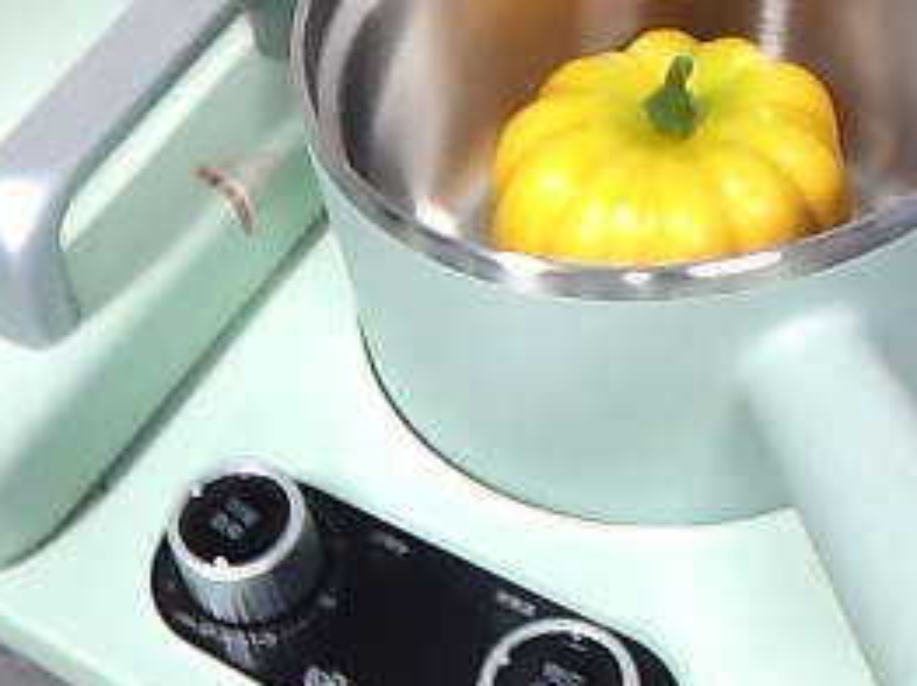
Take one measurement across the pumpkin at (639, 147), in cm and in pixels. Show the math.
Real size ≈ 7.6 cm
Edges: (495, 147), (841, 147)
Size in the image = 841 − 495 = 346 px
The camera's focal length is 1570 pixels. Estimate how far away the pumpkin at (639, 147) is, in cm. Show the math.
Distance from the camera = focal length × real size / size in the image = 1570 × 7.6 / 346 = 34.5 cm
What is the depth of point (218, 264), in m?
0.40
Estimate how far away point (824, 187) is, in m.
0.35
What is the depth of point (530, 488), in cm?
36.3
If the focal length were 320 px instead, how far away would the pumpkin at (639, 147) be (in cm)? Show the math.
Distance from the camera = focal length × real size / size in the image = 320 × 7.6 / 346 = 7.0 cm
